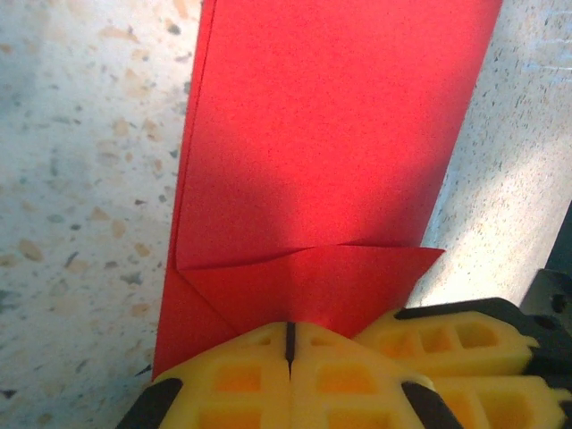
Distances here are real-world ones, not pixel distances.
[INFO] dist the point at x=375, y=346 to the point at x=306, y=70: 3.4 in
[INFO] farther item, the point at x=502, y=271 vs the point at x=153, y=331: the point at x=502, y=271
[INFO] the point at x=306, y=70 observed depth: 2.7 in
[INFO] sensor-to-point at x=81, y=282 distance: 2.1 in
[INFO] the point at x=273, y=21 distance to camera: 2.4 in
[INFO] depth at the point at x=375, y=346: 4.4 in
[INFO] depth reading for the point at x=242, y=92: 2.4 in
